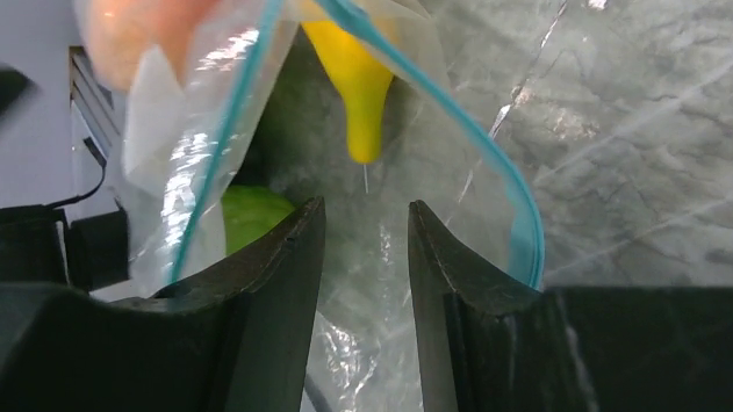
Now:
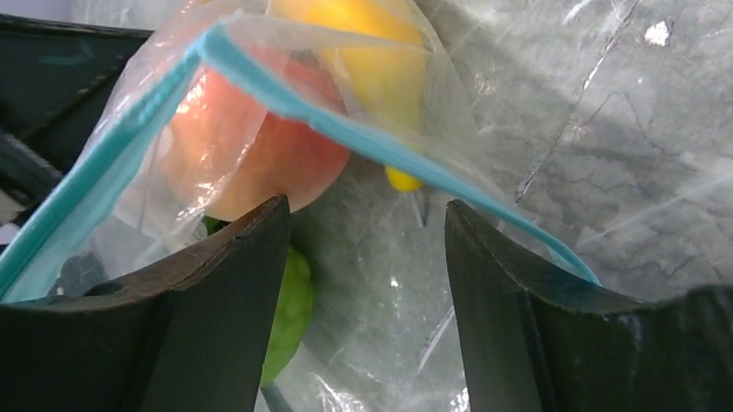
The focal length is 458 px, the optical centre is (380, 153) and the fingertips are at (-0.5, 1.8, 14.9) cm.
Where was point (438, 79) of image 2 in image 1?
[422, 42]
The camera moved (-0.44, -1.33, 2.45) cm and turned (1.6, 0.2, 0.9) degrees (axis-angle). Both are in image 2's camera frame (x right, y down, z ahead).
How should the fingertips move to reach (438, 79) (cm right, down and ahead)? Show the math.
Match in image 1: (422, 42)
Lens distortion: small
Corrected for the turn = (422, 42) rotated by (-1.6, -0.2, -0.9) degrees = (418, 55)
Disparity in y = 55 - 79 = -24 px
Pixels from centre = 55 - 153 = -98 px
Depth = (focal length * move down - pixels from centre * move ahead) / disparity = (458 * (-1.33) - (-98) * 2.45) / (-24) = (-609.14 - (-240.1)) / (-24) = -369.04 / (-24) = 15.4 cm
Right of the camera = (x - centre x) * depth / focal length = (438 - 380) * 15.4 / 458 = 2.0 cm
Down from the camera = (y - centre y) * depth / focal length = (79 - 153) * 15.4 / 458 = -2.5 cm
Offset = (right, down, depth) - fingertips = (2.0, -2.5, 15.4) - (-0.5, 1.8, 14.9) = (2.5, -4.3, 0.5) cm
If I closed now, would that point be between the fingertips? no
